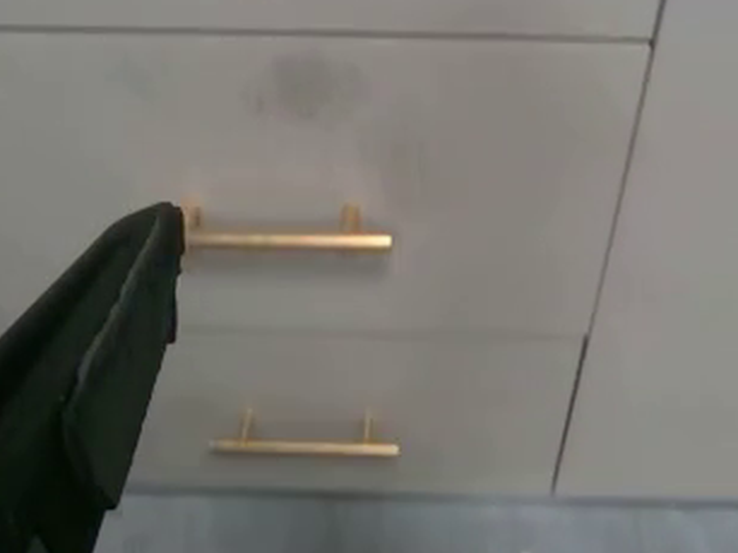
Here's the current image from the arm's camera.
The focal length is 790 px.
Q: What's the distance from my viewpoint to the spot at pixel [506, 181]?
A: ~0.451 meters
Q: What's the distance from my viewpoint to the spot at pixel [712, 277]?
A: ~0.513 meters
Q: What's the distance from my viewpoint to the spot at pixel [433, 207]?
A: ~0.468 meters
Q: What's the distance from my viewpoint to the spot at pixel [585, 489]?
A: ~0.726 meters
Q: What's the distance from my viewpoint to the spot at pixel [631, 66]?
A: ~0.392 meters
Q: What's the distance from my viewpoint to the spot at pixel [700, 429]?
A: ~0.653 meters
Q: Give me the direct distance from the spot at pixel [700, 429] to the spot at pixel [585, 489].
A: ~0.128 meters
